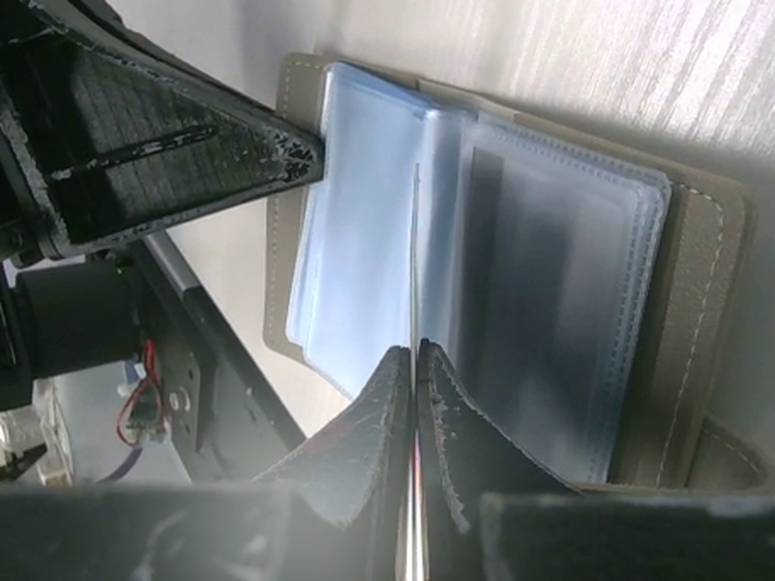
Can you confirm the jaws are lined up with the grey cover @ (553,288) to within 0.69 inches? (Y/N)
N
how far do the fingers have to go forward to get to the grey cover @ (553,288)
approx. 0.3 inches
